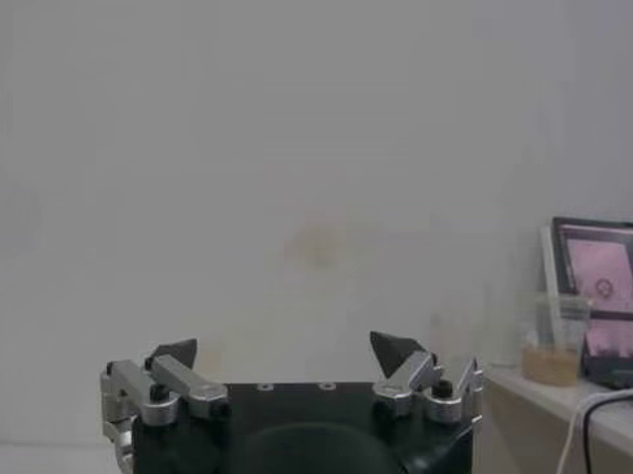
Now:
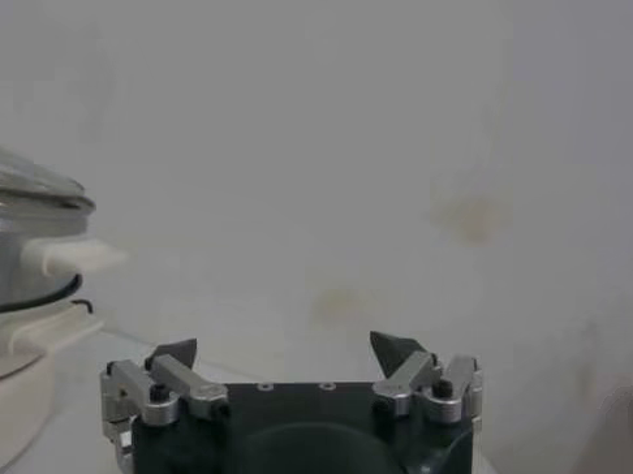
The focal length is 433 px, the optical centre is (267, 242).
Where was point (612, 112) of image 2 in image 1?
[406, 136]
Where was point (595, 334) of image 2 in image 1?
[438, 325]
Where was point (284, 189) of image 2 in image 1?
[136, 254]
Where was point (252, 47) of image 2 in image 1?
[75, 122]
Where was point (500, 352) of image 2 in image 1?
[367, 361]
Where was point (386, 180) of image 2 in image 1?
[231, 227]
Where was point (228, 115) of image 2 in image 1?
[65, 191]
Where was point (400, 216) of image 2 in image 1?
[251, 258]
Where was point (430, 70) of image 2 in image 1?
[249, 121]
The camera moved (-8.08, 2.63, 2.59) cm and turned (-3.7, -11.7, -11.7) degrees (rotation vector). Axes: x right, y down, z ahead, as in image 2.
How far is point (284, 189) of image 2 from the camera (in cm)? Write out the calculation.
In image 1: (136, 254)
Lens distortion: small
Corrected for the turn = (136, 254) rotated by (3.7, 11.7, 11.7) degrees = (230, 209)
Shift in x = 230 - 284 = -54 px
Pixels from centre = 230 - 267 = -37 px
Depth = (focal length · move right - pixels from centre · move ahead) / shift = (433 · (-8.08) - (-37) · 2.59) / (-54) = (-3498.64 - (-95.83)) / (-54) = -3402.81 / (-54) = 63.0 cm
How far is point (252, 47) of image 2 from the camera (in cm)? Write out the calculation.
In image 1: (75, 122)
Lens distortion: small
Corrected for the turn = (75, 122) rotated by (3.7, 11.7, 11.7) degrees = (199, 73)
Shift in x = 199 - 252 = -53 px
Pixels from centre = 199 - 267 = -68 px
Depth = (focal length · move right - pixels from centre · move ahead) / shift = (433 · (-8.08) - (-68) · 2.59) / (-53) = (-3498.64 - (-176.12)) / (-53) = -3322.52 / (-53) = 62.7 cm
